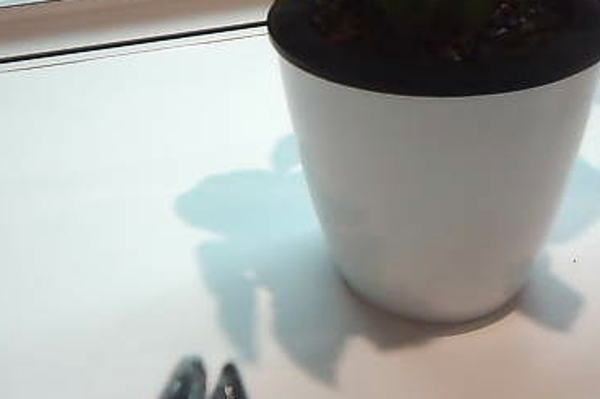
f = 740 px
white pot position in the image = [442, 175]
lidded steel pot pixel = Not visible
